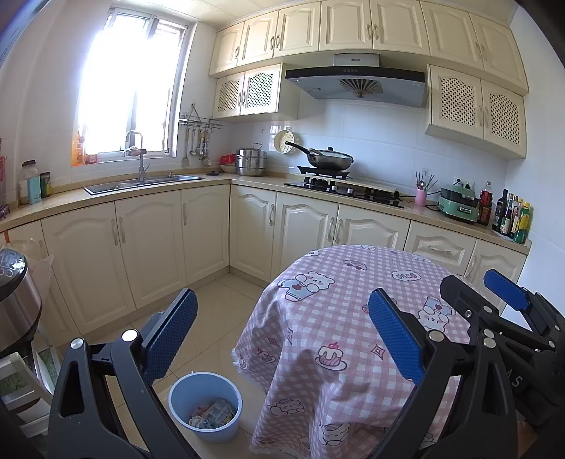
far object pixel (235, 113) vs the pan located at (331, 160): pixel (235, 113)
the blue trash bin located at (206, 405) depth (from camera) (m): 0.60
pixel (273, 130) to pixel (213, 344) depth separation (m): 0.85
